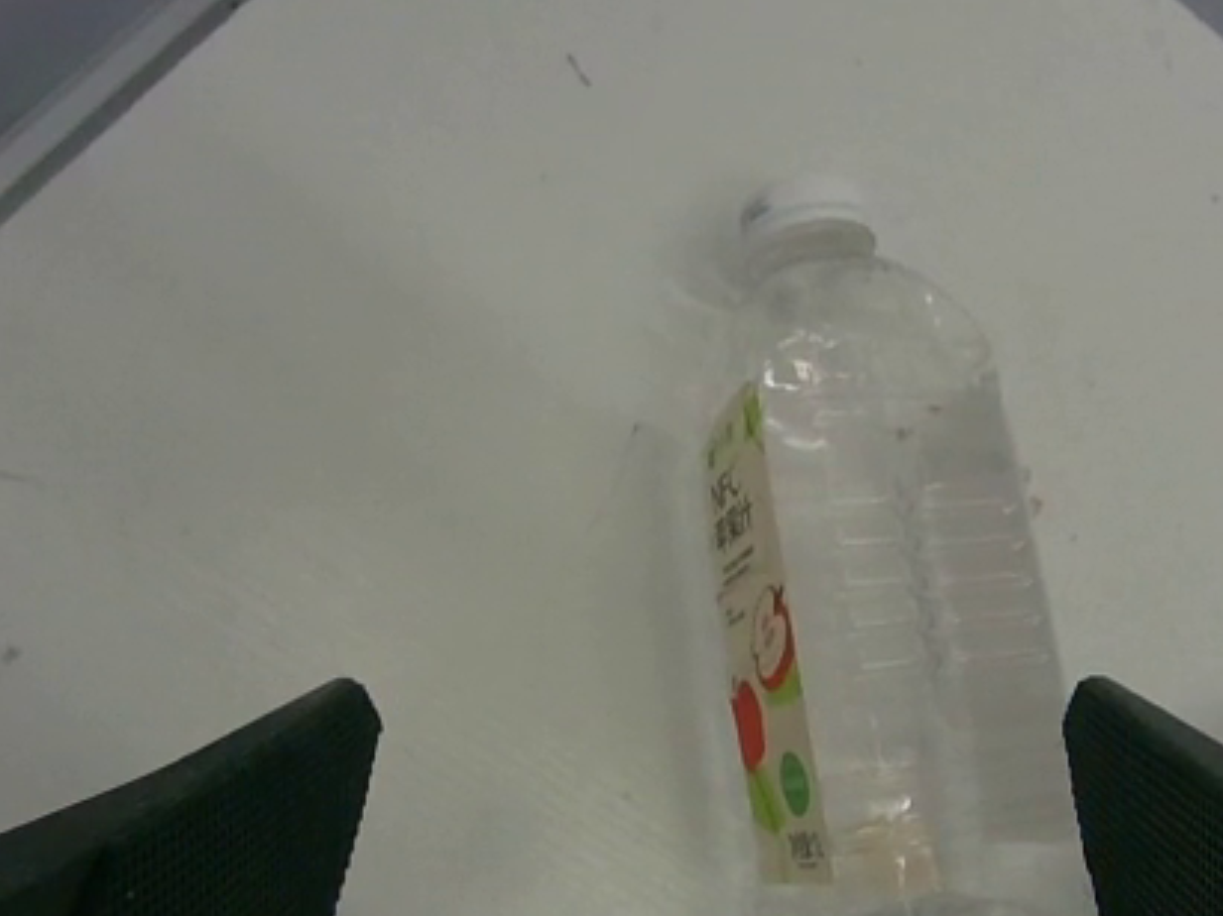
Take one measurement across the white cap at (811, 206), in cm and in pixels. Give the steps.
Real span ≈ 3.8 cm
Opposite edges: (738, 220), (861, 198)
Apparent span = √((861 − 738)² + (220 − 198)²) = 125 px
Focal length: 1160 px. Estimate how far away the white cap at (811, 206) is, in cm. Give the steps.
Distance = focal length × real span ÷ apparent span = 1160 × 3.8 ÷ 125 = 35.3 cm
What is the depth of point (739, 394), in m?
0.327
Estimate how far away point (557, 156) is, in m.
0.383
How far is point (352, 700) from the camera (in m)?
0.143
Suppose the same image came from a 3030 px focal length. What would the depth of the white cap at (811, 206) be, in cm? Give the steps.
Distance = focal length × real span ÷ apparent span = 3030 × 3.8 ÷ 125 = 92.1 cm
